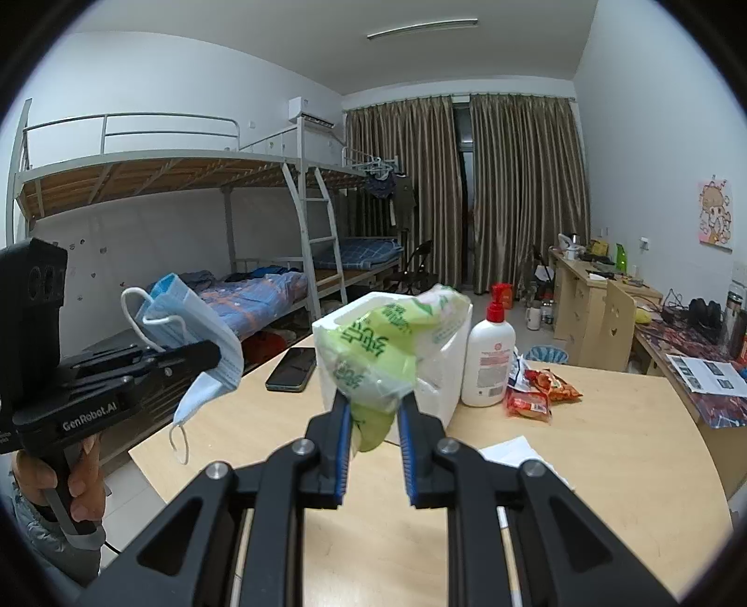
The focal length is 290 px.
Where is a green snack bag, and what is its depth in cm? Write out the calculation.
Pixel: (372, 355)
Opposite edges: (341, 326), (416, 377)
Size in pixels = √((416 − 341)² + (377 − 326)²) = 91 px
Physical size ≈ 3.6 cm
Depth = focal length × physical size ÷ size in pixels = 290 × 3.6 ÷ 91 = 11.5 cm
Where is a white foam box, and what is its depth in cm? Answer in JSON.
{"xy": [439, 374], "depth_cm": 31.1}
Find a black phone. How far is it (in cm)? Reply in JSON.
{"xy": [292, 374], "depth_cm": 53.1}
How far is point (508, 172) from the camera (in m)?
2.897
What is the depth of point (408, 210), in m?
3.486
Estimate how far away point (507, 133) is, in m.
2.720
